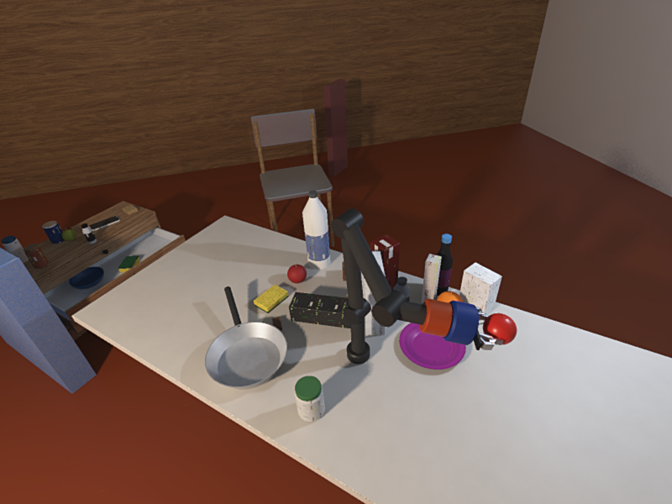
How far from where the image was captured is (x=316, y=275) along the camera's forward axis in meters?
1.495

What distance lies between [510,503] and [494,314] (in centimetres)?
42.1

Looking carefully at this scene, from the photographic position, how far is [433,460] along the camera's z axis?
923 millimetres

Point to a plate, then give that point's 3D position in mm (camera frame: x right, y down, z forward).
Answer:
(429, 349), at (282, 292, 1182)

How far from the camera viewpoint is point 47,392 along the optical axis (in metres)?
1.922

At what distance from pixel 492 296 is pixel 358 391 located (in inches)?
20.47

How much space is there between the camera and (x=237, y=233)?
176.0 centimetres

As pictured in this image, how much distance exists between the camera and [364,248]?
85.6 cm

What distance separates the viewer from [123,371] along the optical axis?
200.2 cm

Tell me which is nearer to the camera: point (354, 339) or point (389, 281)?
point (354, 339)

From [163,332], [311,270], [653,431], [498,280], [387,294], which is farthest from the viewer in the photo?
[311,270]

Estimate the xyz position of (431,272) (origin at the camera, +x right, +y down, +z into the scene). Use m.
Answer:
(0.305, 0.066, 1.255)

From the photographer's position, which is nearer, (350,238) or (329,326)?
(350,238)

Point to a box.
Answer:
(319, 309)

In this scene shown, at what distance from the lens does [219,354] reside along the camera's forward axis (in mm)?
1196

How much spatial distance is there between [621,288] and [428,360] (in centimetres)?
183.2

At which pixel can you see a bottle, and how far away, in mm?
(444, 265), 1287 mm

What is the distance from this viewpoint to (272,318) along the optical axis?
4.260ft

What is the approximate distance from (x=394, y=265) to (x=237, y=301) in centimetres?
56.8

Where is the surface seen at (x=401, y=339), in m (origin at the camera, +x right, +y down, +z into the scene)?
(0.202, 0.268, 1.201)
